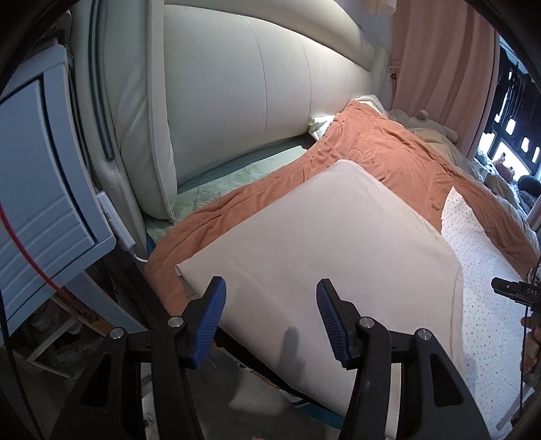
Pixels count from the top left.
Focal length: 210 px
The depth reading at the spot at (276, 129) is 20.5 inches.
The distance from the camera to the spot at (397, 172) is 20.8 inches.
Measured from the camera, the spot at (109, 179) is 8.8 inches away.
